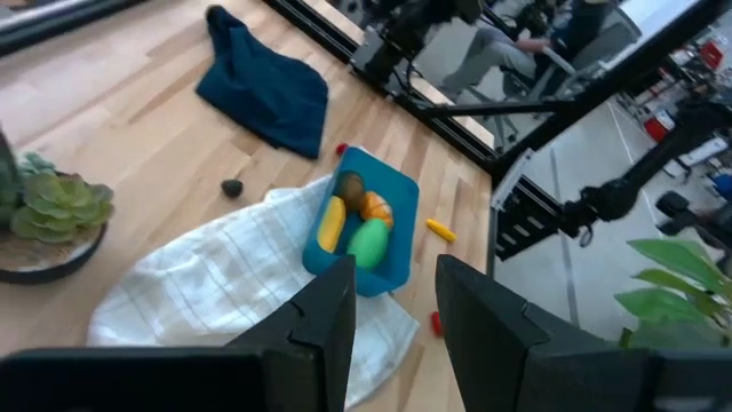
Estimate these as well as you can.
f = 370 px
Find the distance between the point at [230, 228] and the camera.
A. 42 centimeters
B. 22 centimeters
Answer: A
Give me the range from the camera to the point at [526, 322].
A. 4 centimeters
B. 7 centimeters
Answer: B
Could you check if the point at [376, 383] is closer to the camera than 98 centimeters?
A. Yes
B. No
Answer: A
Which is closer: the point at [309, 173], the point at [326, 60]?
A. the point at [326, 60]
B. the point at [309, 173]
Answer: B
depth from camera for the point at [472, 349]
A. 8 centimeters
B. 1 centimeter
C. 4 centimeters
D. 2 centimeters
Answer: A
